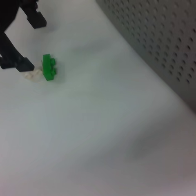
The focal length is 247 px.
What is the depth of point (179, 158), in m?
0.249
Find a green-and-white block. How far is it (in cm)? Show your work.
Position in the image: (45, 70)
Edge pixels: (31, 80), (55, 61)
Size in the image = √((55 − 31)² + (80 − 61)²) = 31 px
Physical size ≈ 4.1 cm
Distance = focal length × physical size ÷ size in the image = 247 × 4.1 ÷ 31 = 32.7 cm
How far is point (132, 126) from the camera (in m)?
0.273
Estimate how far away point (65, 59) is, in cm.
33.3
